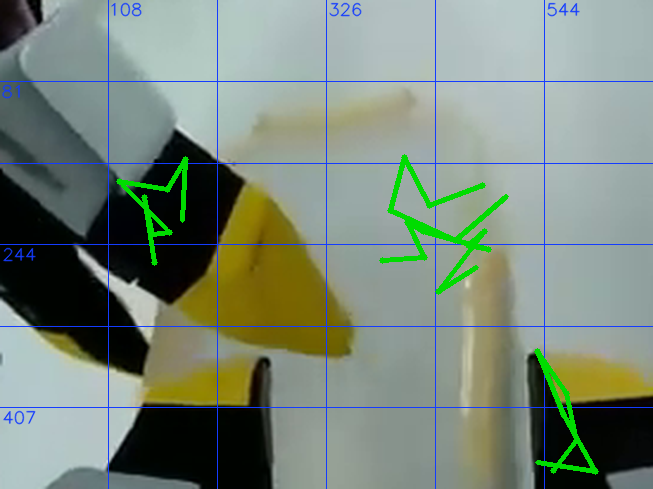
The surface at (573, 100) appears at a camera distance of 218 mm.
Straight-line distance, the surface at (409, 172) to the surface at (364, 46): 100 mm.
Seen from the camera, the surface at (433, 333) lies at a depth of 209 mm.
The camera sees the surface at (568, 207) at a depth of 201 mm.
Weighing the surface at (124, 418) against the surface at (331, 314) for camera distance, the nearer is the surface at (331, 314).
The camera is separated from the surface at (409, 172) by 244 mm.
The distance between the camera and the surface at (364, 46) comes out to 292 mm.
